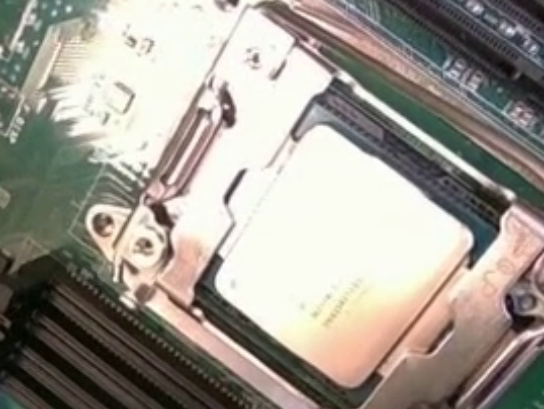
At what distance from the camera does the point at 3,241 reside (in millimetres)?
190

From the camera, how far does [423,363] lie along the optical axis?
155 mm

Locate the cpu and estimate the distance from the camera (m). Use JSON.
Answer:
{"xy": [338, 262], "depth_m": 0.156}

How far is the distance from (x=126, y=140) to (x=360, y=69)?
54mm

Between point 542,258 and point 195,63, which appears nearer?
point 542,258

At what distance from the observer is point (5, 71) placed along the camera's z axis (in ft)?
0.59

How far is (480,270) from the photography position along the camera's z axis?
0.15 m

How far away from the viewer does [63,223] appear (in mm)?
184

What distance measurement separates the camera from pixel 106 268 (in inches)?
7.18

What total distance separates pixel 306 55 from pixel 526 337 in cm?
6.7

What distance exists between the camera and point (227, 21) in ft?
0.53

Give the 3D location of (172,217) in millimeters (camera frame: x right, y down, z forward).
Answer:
(-21, 3, 168)

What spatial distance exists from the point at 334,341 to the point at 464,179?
0.133 feet

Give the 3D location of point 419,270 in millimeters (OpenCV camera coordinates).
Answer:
(28, 13, 151)

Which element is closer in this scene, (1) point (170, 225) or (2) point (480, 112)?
(2) point (480, 112)

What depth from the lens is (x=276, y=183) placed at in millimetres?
158

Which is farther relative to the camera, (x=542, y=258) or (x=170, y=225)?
(x=170, y=225)
